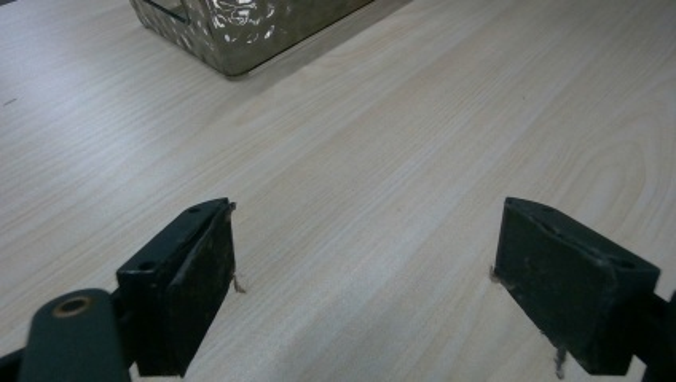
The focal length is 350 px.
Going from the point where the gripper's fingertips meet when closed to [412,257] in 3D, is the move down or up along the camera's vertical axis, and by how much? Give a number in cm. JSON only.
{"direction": "down", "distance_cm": 2.1}

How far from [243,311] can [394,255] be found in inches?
2.65

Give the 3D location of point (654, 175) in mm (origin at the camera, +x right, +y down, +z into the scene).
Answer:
(157, -8, 171)

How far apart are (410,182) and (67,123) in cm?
22.2

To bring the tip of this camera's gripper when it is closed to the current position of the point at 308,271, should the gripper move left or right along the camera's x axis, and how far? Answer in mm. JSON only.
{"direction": "left", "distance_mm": 22}

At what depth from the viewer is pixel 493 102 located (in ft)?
0.70

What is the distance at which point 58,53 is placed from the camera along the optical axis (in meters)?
0.28

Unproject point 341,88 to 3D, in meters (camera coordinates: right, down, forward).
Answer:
(0.003, -0.069, 0.231)

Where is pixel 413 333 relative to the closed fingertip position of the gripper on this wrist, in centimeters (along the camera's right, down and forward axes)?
(1.9, 4.6, 1.7)

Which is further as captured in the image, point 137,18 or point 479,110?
point 137,18

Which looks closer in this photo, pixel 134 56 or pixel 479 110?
pixel 479 110

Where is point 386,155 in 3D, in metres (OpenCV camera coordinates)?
(0.026, -0.020, 0.189)

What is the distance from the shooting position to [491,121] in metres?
0.20

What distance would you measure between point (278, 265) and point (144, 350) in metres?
0.09

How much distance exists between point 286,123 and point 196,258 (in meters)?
0.15

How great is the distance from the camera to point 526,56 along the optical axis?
0.24 m

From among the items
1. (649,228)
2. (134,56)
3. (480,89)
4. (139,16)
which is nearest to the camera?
(649,228)

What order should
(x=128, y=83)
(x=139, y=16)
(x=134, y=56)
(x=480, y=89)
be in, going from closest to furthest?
(x=480, y=89)
(x=128, y=83)
(x=134, y=56)
(x=139, y=16)

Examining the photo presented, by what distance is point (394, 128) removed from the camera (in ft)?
0.67

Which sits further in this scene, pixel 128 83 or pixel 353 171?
pixel 128 83

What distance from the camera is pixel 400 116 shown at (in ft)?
0.69

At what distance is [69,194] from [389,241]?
17.1 cm

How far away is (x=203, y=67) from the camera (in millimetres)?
256

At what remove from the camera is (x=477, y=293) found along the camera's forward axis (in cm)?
13.9

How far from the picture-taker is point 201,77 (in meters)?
0.25

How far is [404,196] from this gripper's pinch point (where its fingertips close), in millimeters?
62

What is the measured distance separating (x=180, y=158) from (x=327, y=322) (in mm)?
127
